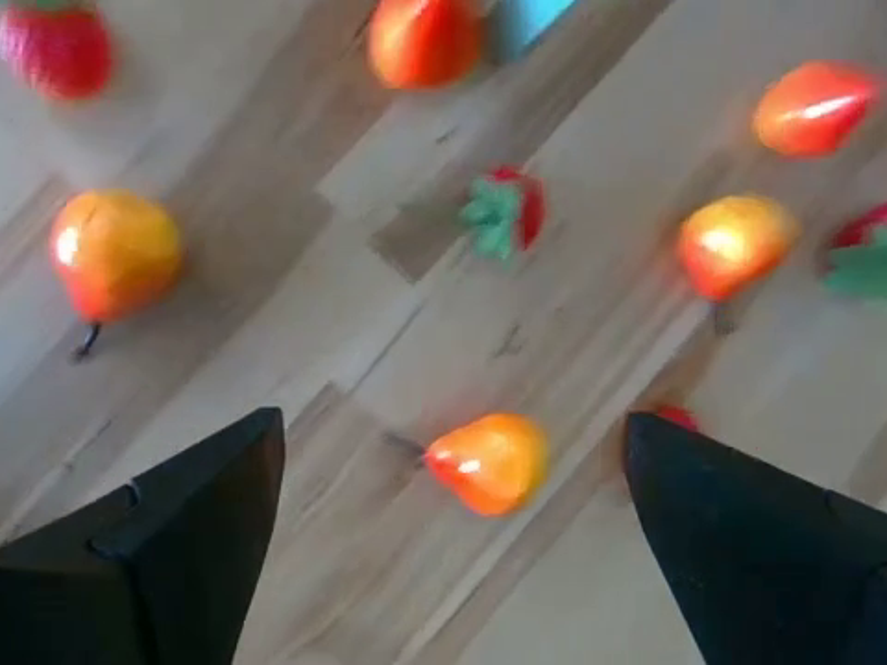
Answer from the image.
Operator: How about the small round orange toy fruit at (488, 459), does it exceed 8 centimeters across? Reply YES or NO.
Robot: NO
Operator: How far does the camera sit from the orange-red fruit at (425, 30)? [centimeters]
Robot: Roughly 15.8 centimeters.
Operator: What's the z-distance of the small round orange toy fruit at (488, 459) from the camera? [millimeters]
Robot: 180 millimeters or so.
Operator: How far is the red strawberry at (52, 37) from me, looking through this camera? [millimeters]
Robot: About 152 millimeters from the camera.
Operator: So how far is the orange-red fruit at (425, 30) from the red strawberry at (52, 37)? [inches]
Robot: They're about 3.8 inches apart.
